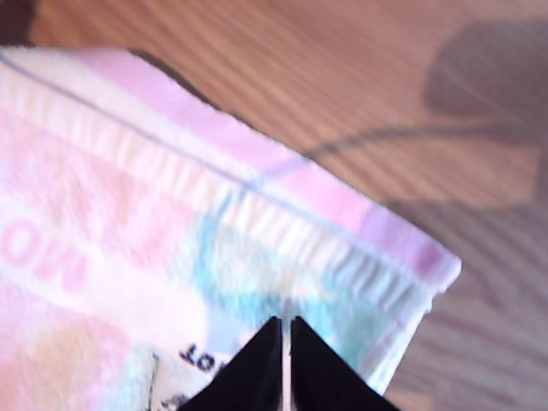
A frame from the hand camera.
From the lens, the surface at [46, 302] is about seven inches away.
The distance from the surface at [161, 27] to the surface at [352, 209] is four inches.
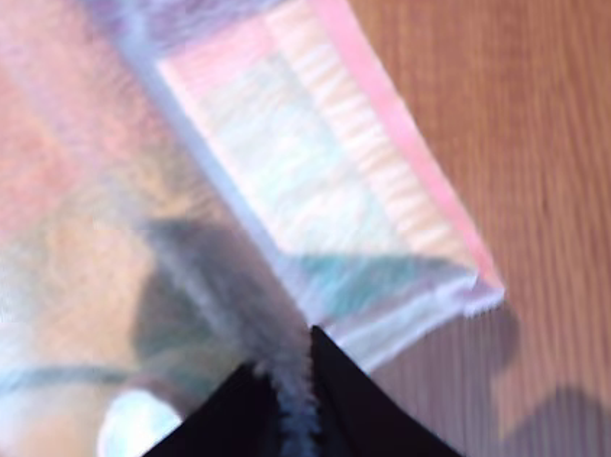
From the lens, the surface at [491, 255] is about seven inches away.
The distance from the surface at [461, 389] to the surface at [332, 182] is three inches.
